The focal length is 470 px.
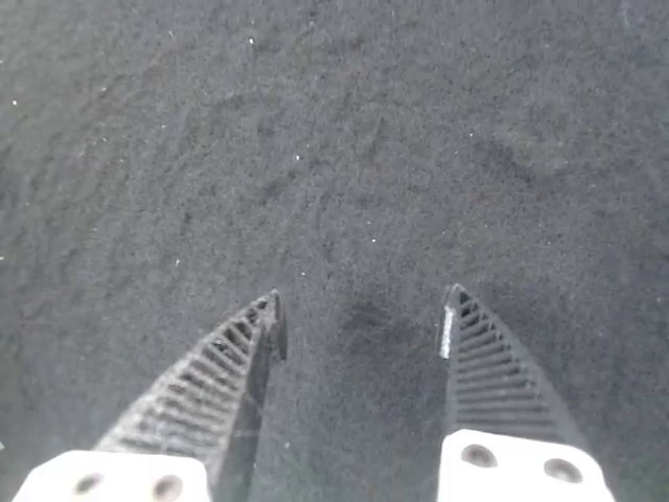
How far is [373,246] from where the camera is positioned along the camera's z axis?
0.155m

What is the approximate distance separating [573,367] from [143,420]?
0.123m

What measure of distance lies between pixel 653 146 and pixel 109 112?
0.605 feet

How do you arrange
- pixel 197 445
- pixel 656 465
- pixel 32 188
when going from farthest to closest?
pixel 32 188
pixel 656 465
pixel 197 445

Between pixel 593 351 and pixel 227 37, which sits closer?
pixel 593 351

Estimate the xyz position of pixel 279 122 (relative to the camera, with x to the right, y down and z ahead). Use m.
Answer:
(-0.017, -0.042, 0.164)

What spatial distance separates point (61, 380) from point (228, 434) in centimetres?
9.8

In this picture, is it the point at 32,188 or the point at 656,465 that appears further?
the point at 32,188

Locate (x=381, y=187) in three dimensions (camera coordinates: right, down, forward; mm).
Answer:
(17, -19, 158)

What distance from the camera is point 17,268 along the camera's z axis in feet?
0.524

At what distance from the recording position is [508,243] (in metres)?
0.153

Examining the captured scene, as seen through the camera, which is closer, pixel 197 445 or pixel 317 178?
pixel 197 445

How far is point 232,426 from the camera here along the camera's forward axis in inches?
3.39

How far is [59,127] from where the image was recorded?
0.548 ft

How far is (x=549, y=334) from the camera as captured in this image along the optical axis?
0.483 feet

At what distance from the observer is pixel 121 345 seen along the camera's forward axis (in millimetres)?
154

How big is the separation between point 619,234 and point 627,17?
0.254 ft

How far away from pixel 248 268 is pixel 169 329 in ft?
0.105

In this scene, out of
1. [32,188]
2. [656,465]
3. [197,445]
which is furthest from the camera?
[32,188]

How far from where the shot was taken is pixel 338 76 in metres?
0.166

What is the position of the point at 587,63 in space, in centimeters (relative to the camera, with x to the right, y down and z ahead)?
(8.8, -6.2, 16.2)

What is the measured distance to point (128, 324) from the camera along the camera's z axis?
0.509 ft

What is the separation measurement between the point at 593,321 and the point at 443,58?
99 millimetres
